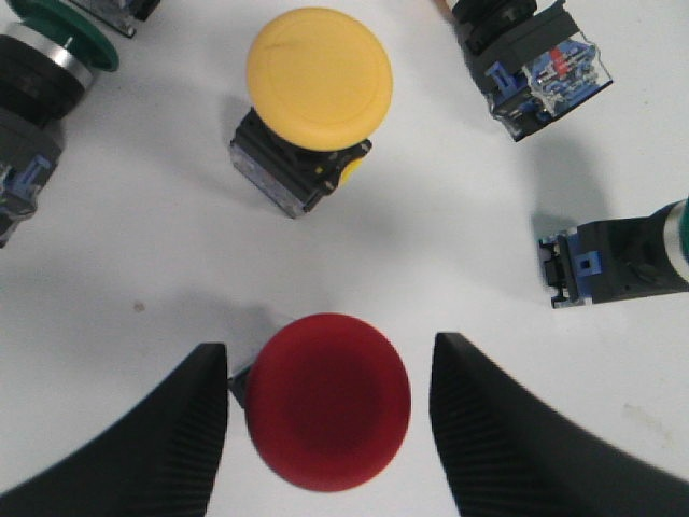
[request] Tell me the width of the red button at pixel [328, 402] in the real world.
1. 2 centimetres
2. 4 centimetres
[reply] 2.
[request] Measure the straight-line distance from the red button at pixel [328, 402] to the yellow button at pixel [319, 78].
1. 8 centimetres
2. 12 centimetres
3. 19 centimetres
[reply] 1.
